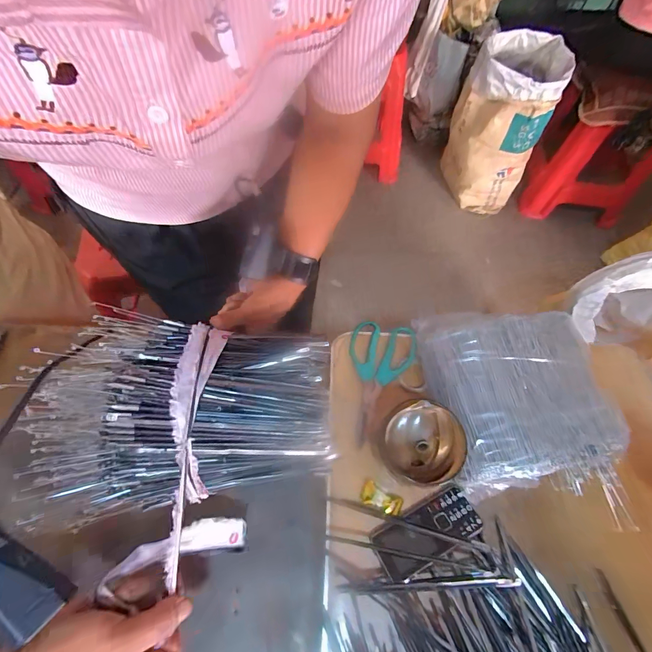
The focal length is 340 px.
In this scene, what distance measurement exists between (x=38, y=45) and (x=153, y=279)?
45.2 centimetres

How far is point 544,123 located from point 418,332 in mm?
1158

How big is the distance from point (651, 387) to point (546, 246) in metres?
1.120

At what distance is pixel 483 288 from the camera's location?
1.346 m

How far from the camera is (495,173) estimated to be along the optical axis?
1354 mm

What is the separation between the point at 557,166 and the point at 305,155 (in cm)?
135.8

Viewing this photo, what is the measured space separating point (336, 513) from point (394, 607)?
0.344 feet

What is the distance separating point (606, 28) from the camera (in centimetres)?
111.1

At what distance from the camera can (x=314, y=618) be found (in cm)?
36.3

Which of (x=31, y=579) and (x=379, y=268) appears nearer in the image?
(x=31, y=579)

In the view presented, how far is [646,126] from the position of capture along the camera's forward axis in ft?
3.586

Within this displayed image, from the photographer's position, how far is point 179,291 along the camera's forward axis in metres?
0.605

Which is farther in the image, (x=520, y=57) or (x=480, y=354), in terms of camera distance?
(x=520, y=57)

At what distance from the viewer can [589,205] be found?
4.466 feet

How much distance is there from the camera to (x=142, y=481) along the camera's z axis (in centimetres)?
29.7

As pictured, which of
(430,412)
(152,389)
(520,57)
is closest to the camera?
(152,389)

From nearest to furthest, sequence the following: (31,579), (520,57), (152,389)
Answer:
(31,579) → (152,389) → (520,57)

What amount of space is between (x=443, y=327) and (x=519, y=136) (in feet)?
3.709

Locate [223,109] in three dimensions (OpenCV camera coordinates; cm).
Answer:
(-6.9, -14.4, 22.8)

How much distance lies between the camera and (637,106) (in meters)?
1.004

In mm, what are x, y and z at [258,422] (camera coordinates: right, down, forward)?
(-60, 86, 305)

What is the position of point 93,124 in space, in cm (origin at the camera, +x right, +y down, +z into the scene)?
(-13.6, -11.8, 20.0)

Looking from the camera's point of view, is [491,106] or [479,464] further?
[491,106]
